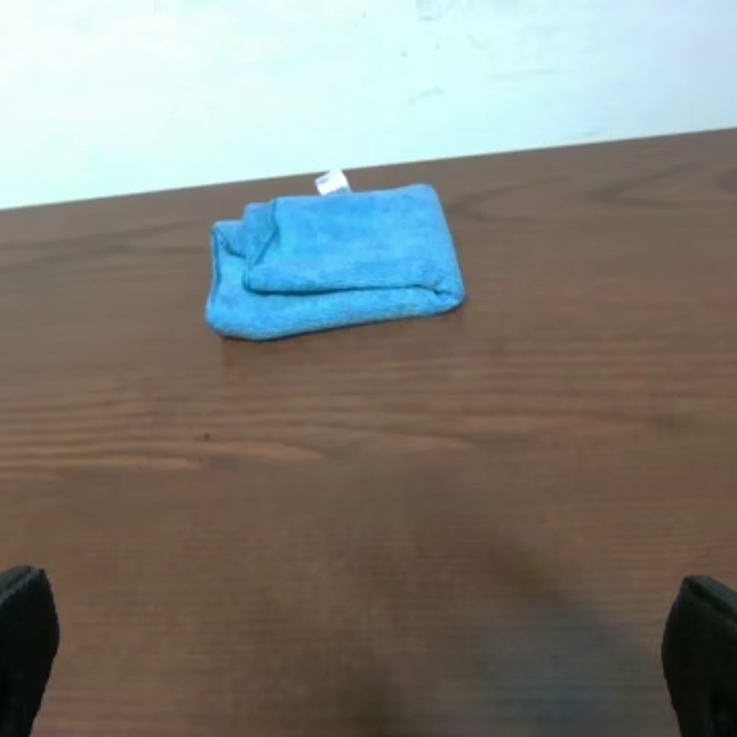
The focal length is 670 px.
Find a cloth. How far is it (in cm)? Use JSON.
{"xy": [330, 263], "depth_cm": 41.8}
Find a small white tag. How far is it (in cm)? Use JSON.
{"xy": [330, 183], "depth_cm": 49.4}
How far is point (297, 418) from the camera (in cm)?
35.3
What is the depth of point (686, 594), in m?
0.09
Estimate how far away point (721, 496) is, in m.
0.28
